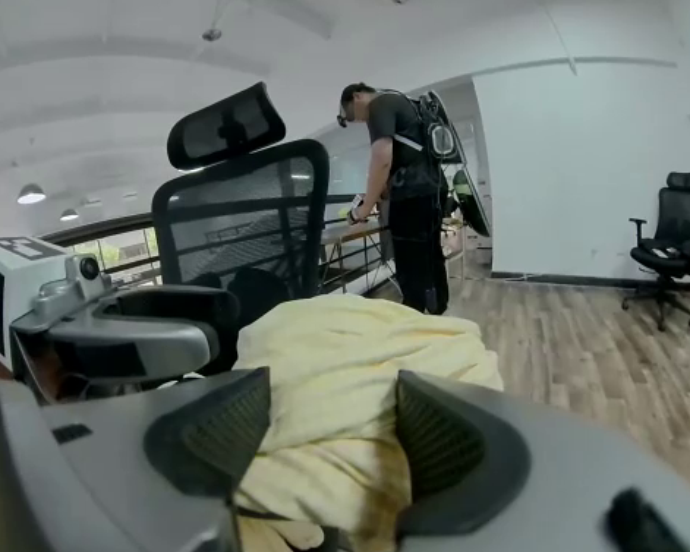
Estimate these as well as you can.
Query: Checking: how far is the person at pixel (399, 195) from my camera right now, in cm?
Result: 115.0
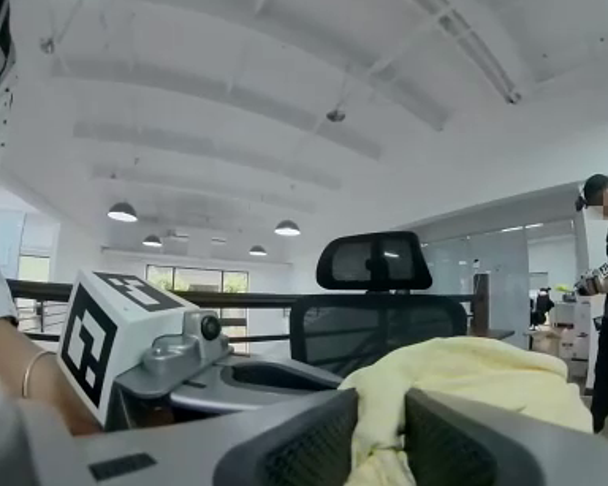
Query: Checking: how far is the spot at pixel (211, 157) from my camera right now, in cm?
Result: 476.2
